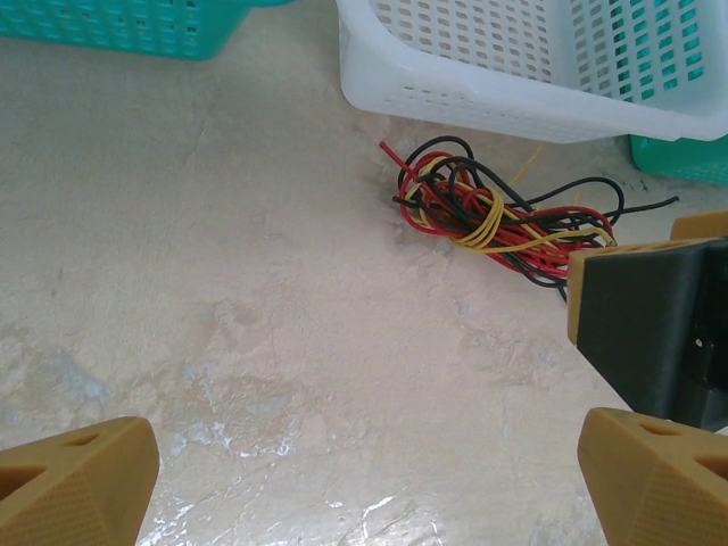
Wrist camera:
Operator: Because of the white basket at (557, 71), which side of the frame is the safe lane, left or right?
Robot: left
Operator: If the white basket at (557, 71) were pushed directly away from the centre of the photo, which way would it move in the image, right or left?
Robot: right
